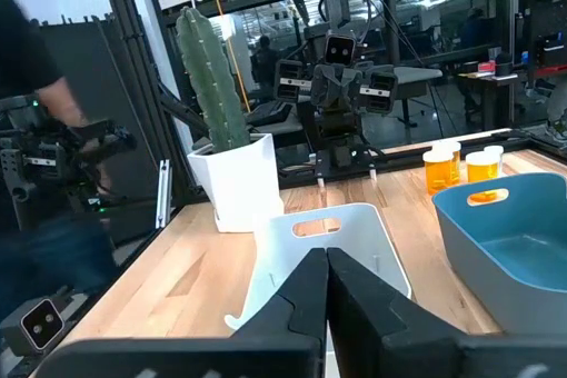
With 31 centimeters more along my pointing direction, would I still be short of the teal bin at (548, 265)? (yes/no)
no
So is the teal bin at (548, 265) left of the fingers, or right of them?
Should be right.
